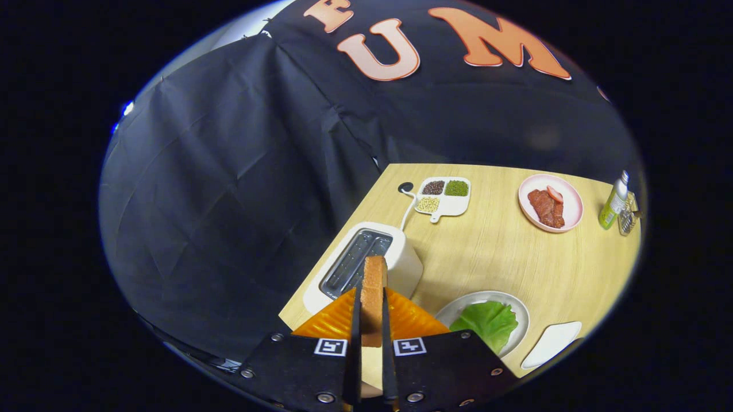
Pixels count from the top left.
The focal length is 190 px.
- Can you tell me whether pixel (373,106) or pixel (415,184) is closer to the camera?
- I'd say pixel (415,184).
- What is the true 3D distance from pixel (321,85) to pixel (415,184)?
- Roughly 30.2 inches.
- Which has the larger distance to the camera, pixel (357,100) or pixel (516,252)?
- Pixel (357,100) lies farther out.
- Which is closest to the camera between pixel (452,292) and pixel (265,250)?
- Pixel (452,292) is closer.
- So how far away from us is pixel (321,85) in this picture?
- Estimated at 30.2 inches.
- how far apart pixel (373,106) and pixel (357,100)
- My estimate is 3.7 inches.
